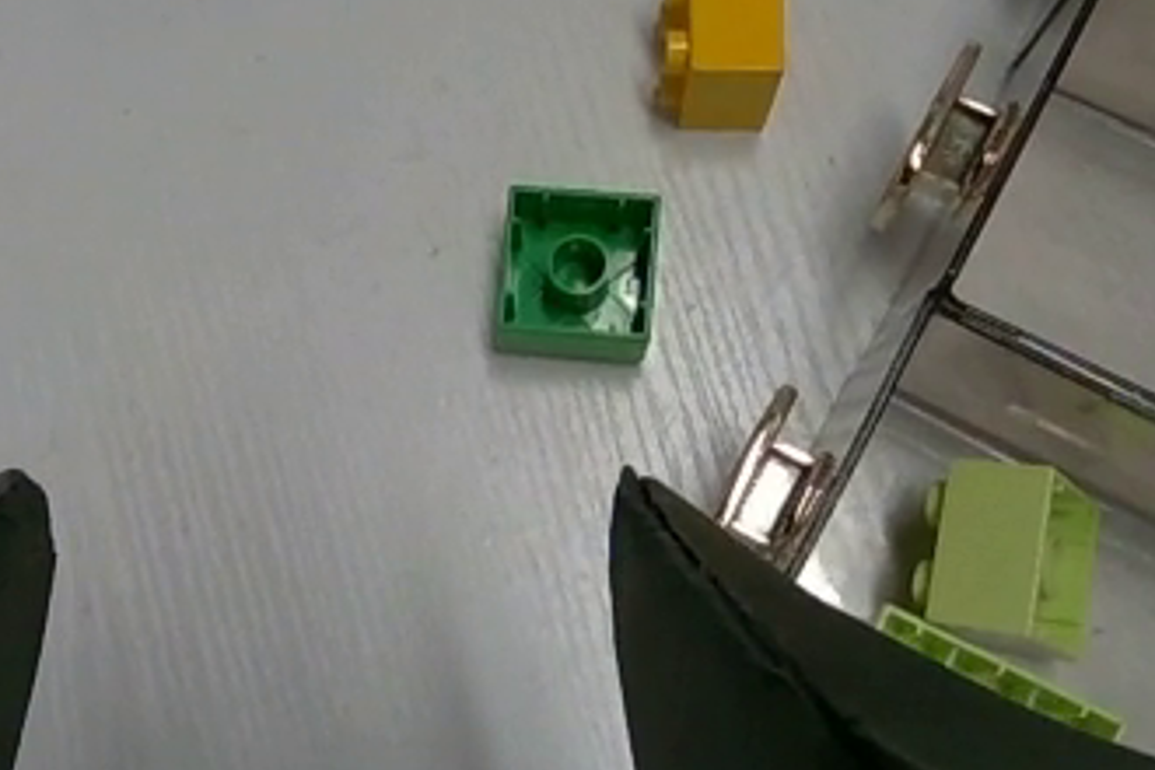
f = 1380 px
Query: Determine whether the green lego at (575, 246) is narrower than 0.022 meters. Answer in JSON.
Result: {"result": false}
Query: depth of the green lego at (575, 246)
[m] Answer in JSON.
Result: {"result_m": 0.29}
Query: Looking at this photo, what's the depth of the yellow lego at (722, 22)? [m] Answer in JSON.
Result: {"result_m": 0.28}
